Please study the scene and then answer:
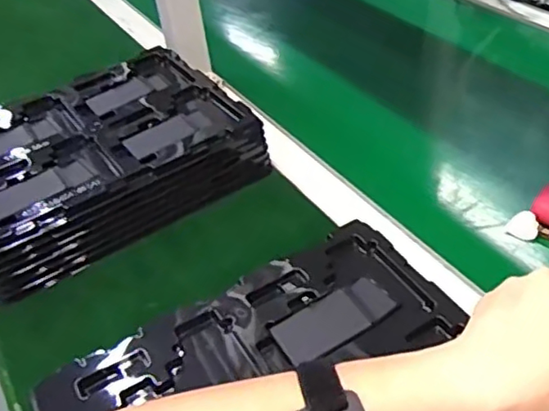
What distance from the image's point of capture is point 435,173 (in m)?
1.050

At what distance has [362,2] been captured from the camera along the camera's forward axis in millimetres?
948

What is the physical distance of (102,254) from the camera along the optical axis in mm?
540

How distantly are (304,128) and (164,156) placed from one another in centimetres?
53.3

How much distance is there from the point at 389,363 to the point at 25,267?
0.325 m

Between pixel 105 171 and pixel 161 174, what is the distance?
48 millimetres

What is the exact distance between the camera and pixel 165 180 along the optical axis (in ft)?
1.774

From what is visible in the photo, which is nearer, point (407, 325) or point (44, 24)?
point (407, 325)

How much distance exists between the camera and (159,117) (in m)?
0.586

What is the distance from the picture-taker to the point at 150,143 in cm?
56.0

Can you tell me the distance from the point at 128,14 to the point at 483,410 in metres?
0.826

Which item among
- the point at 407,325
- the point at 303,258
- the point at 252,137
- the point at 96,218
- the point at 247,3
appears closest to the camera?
the point at 407,325

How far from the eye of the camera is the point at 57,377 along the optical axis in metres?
0.406

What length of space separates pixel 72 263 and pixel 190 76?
9.52 inches

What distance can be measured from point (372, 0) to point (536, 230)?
0.539 meters

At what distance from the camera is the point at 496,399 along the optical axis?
299 millimetres

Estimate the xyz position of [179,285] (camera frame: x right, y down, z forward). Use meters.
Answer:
(-0.079, 0.067, 0.510)

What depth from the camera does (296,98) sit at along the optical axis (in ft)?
3.378

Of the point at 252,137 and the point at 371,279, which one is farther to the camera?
the point at 252,137

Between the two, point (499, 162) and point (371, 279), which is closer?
point (371, 279)

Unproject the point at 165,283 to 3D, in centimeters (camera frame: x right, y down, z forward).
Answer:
(-9.0, 6.4, 50.9)

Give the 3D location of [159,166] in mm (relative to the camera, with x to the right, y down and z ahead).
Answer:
(-100, -35, 538)

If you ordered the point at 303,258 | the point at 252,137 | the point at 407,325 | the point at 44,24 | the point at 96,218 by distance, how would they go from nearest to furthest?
the point at 407,325, the point at 303,258, the point at 96,218, the point at 252,137, the point at 44,24
